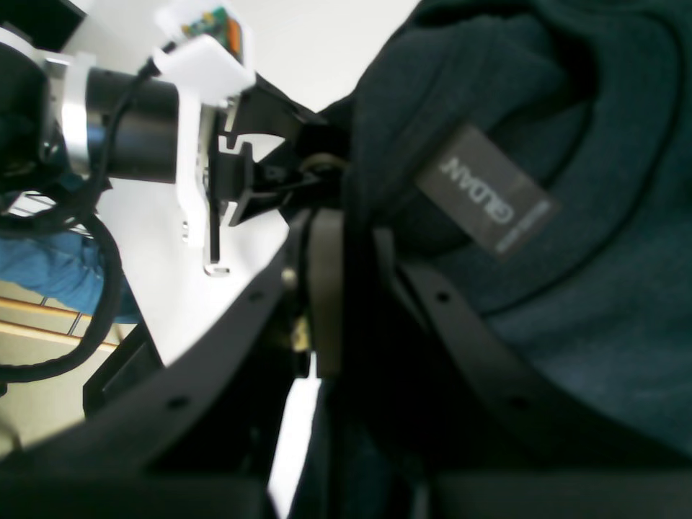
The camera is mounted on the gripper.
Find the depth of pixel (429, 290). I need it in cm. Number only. 8.6
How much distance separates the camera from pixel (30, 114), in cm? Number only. 18.5
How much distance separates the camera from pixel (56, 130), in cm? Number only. 19.8
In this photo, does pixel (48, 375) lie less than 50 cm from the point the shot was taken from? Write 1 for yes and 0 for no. 1
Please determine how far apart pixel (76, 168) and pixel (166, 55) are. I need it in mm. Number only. 89
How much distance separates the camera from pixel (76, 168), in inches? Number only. 8.2
